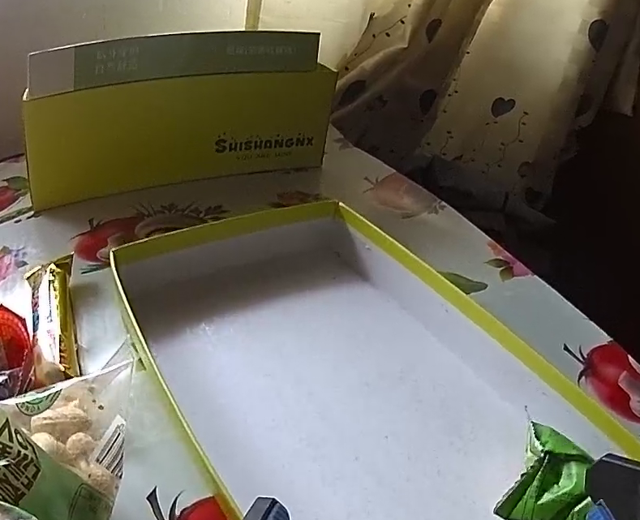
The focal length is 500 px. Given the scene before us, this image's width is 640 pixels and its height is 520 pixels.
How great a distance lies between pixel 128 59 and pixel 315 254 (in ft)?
0.721

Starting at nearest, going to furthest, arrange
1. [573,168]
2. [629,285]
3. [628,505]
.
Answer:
[628,505]
[629,285]
[573,168]

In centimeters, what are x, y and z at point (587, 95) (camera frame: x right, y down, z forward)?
(47.5, -33.9, 81.5)

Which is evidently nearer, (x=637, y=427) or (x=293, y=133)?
(x=637, y=427)

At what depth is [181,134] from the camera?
405 millimetres

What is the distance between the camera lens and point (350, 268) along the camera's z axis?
1.048 feet

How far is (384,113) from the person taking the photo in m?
0.776

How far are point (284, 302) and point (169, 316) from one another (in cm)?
6.6

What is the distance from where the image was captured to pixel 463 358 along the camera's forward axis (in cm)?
25.4

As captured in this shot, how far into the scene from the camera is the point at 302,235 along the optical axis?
32.2cm

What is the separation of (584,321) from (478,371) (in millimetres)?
106

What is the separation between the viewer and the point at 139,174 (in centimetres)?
40.7

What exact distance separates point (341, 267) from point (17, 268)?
227mm

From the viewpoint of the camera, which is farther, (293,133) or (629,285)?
(629,285)

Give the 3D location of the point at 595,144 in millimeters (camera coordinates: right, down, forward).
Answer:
(528, -258, 877)

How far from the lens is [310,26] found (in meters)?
0.555

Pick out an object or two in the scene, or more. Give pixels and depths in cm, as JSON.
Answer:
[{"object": "upright yellow-green box", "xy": [177, 132], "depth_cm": 40.2}, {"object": "peanut bag", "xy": [38, 482], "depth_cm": 12.8}, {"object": "gold bar", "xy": [52, 312], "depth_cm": 23.6}]

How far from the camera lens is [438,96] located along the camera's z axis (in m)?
0.795
